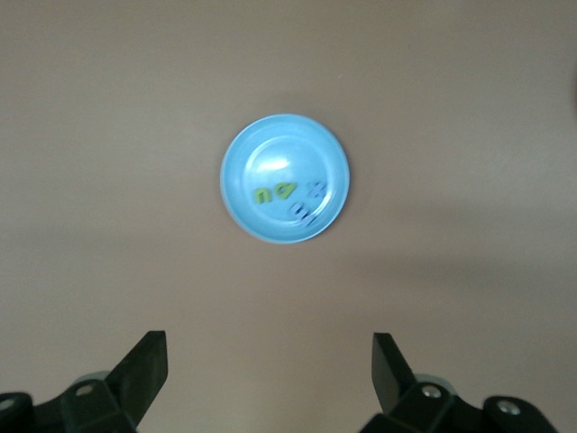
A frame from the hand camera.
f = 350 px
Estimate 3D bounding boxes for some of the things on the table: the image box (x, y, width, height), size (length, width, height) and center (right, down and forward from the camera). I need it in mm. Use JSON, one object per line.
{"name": "blue plate", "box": [221, 114, 129, 130], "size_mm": [196, 195, 21], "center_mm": [-6, -58, 557]}

